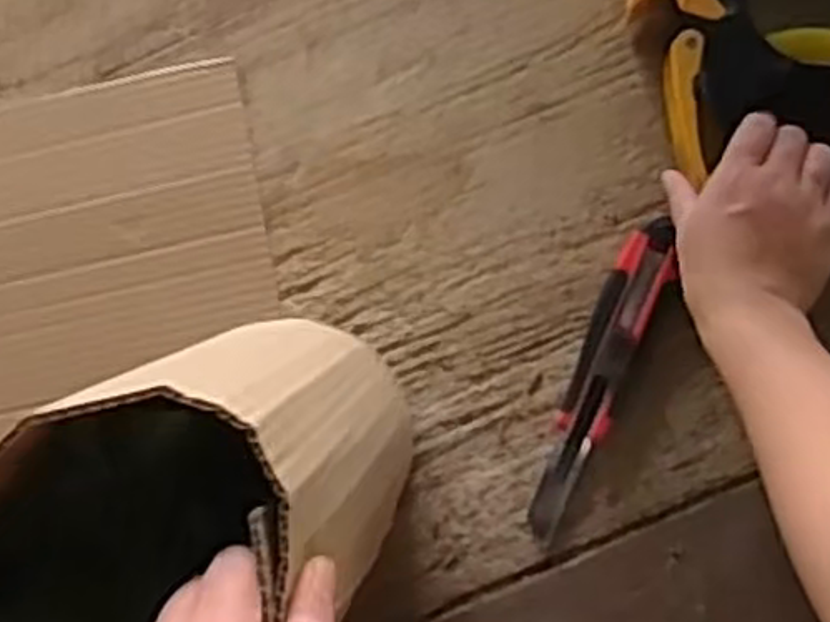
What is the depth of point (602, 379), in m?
0.648
